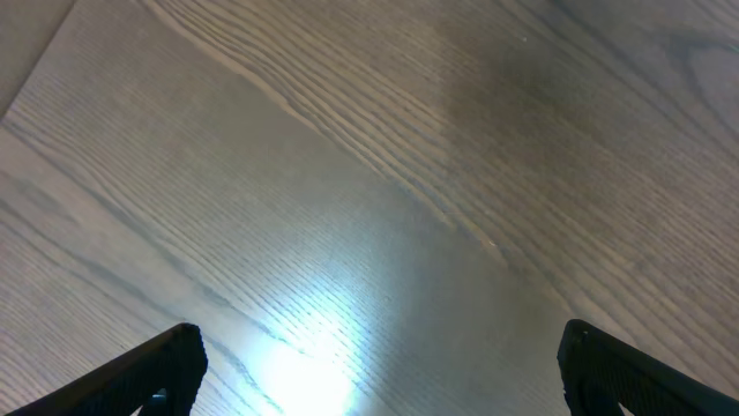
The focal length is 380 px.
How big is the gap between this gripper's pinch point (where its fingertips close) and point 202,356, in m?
0.04

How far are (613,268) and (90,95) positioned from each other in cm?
55.3

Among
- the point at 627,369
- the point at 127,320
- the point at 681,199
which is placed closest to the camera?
the point at 627,369

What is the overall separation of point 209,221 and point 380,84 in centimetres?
21.9

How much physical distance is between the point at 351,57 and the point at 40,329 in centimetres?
43.8

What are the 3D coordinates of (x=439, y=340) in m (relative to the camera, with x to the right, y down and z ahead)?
(0.064, 0.126, 0.360)

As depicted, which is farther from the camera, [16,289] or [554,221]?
[16,289]

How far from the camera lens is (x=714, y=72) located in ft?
1.10

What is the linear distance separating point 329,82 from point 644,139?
0.30 meters

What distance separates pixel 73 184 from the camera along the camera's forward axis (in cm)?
39.5

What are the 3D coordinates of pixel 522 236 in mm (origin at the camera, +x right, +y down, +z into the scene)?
(141, 25, 352)

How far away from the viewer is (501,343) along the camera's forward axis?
0.35m

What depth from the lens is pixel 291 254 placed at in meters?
0.37

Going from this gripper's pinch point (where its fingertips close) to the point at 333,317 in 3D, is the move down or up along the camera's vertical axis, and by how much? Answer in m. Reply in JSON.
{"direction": "down", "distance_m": 0.073}

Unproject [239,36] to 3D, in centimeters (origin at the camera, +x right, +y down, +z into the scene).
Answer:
(-13.5, -17.5, 37.7)

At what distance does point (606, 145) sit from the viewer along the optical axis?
34.4 centimetres

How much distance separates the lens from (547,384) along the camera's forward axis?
1.149 ft

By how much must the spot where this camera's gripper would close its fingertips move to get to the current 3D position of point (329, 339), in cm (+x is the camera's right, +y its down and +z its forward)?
(-4.1, 9.5, 27.4)

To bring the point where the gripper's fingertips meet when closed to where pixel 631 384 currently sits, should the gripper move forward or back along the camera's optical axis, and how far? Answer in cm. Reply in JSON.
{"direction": "back", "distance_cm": 2.9}

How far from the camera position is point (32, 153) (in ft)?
1.31

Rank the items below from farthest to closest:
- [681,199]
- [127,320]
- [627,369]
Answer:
1. [127,320]
2. [681,199]
3. [627,369]

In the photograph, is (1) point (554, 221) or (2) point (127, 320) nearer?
(1) point (554, 221)

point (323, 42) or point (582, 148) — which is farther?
point (323, 42)

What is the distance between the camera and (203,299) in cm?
38.1

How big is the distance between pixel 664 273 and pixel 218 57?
0.48m

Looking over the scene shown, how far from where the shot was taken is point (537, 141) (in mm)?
350

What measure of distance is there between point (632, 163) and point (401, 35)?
0.25m
